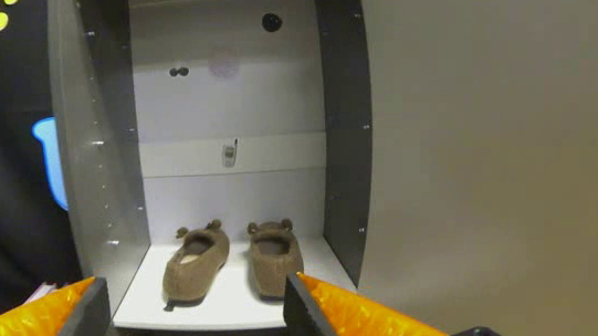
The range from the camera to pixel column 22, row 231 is 28.9 in.
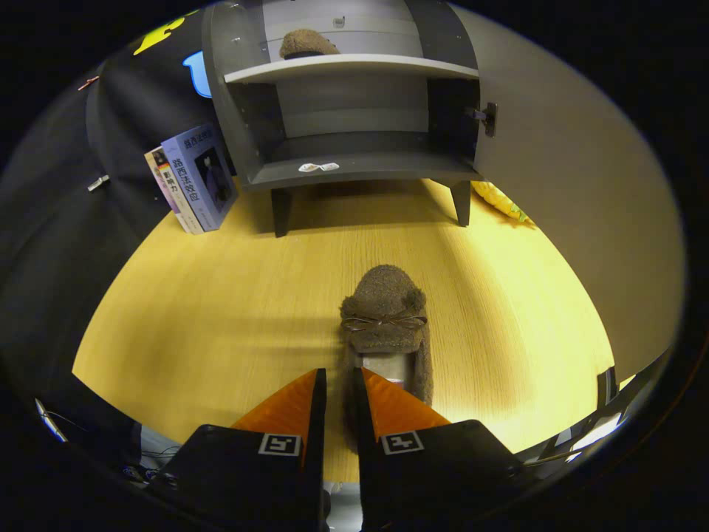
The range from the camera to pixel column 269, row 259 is 14.3 in.
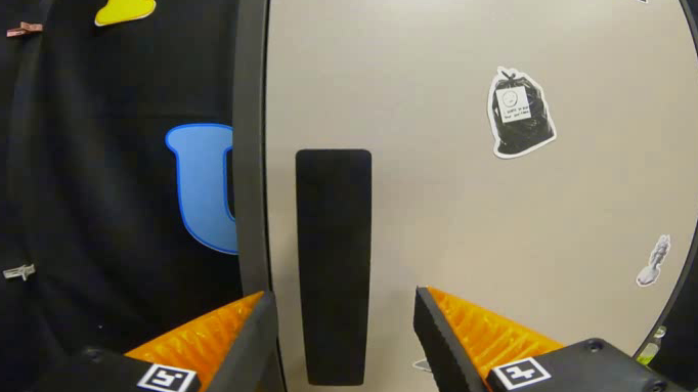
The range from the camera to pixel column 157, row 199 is 24.3 in.
